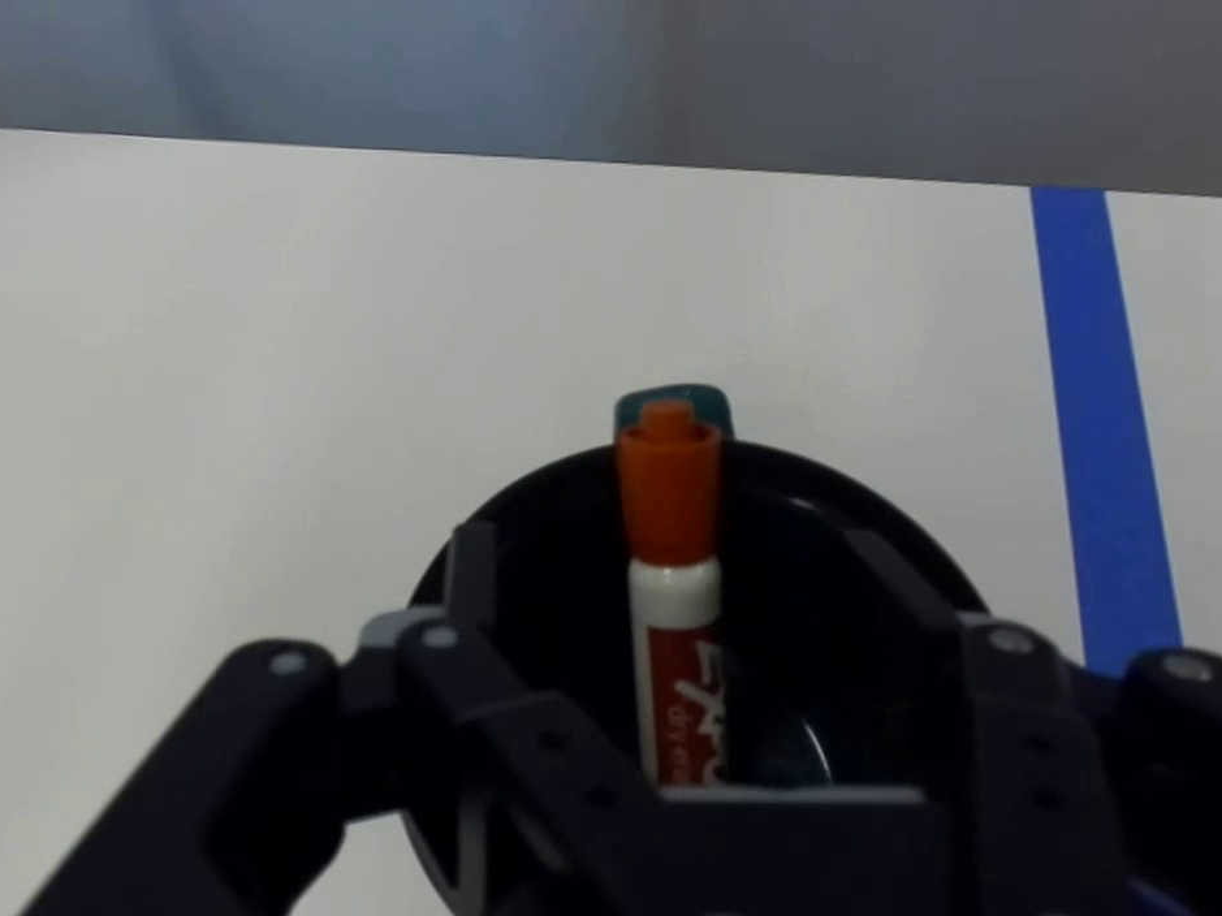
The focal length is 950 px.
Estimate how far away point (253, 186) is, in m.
0.371
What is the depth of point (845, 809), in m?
0.095
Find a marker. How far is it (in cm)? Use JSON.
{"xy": [669, 444], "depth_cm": 16.3}
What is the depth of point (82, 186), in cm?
38.2
